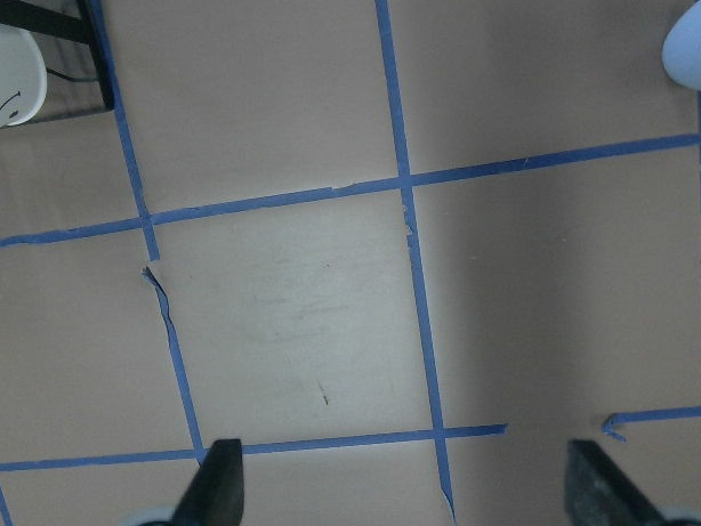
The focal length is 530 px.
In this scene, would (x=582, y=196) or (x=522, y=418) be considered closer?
(x=582, y=196)

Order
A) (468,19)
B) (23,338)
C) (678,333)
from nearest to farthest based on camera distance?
(468,19) < (678,333) < (23,338)

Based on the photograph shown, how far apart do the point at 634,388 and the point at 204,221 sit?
1.357 ft

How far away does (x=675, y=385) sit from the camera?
0.461 meters

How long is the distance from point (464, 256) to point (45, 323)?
1.354 feet

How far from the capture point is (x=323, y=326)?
0.492 metres

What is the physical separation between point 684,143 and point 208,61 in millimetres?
398

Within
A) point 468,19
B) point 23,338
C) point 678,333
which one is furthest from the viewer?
point 23,338

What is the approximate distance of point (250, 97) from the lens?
1.495 feet

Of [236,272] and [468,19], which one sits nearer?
[468,19]

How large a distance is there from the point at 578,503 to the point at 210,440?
1.508 ft

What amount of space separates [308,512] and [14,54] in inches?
18.63

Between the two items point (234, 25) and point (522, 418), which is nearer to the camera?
point (234, 25)

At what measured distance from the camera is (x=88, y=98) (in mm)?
470

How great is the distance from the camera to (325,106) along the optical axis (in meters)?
0.449

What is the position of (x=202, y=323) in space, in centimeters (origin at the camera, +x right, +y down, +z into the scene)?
(-14.1, 5.8, 50.7)

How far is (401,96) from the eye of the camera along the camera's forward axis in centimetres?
44.0

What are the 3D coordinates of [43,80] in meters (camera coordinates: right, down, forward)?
(-0.229, -0.137, 0.398)

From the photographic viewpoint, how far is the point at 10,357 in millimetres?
542

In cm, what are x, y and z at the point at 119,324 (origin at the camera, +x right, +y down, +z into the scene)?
(-22.5, 6.0, 51.9)

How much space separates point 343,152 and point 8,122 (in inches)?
9.94

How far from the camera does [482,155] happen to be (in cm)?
44.1

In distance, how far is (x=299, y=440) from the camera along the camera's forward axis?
52.1 cm
